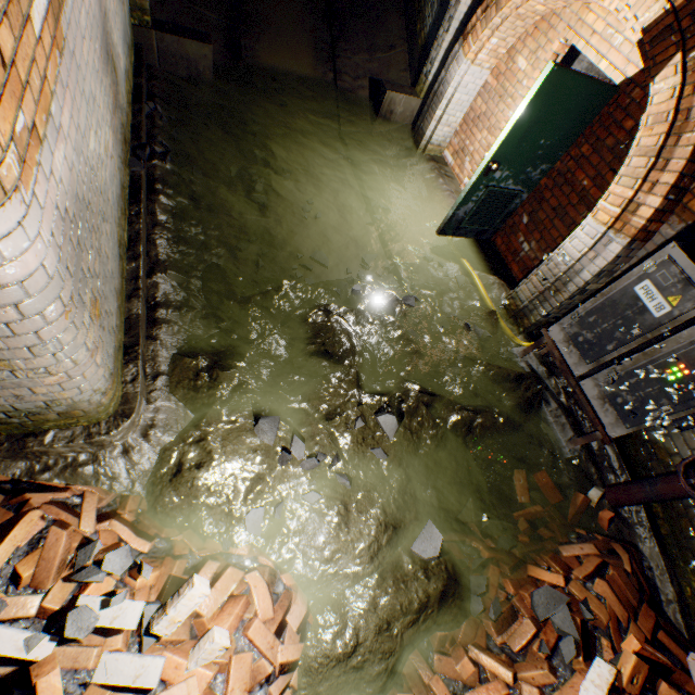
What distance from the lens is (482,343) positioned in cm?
434

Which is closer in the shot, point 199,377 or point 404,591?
point 404,591

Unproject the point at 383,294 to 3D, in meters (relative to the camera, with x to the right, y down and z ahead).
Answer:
(0.42, -0.60, 3.97)

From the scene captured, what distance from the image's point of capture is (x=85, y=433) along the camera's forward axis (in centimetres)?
220

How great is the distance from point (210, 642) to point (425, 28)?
8.78 metres

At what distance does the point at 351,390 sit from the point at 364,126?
5.56 meters

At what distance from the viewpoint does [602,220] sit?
3.43 meters

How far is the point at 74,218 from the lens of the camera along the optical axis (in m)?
1.59

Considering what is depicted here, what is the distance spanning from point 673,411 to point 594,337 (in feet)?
2.81

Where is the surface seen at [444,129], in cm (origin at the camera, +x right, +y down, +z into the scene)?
(161, -361, 575)

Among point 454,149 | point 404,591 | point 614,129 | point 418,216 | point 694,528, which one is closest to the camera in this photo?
point 404,591

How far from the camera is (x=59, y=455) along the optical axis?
226 cm

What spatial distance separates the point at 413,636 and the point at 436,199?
219 inches

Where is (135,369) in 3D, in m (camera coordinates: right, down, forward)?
(-1.52, 0.16, 2.49)

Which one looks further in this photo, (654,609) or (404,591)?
(654,609)

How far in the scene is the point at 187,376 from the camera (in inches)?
110

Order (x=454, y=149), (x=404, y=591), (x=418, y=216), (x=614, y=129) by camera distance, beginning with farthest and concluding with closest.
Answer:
(x=454, y=149) → (x=418, y=216) → (x=614, y=129) → (x=404, y=591)

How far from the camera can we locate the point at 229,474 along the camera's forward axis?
2.45 m

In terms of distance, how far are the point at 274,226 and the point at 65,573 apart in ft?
13.2

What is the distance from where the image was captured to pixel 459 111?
554cm

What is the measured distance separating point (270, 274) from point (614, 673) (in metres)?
4.38

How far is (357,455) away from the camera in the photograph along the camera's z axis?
299cm

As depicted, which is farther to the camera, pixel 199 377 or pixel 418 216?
pixel 418 216
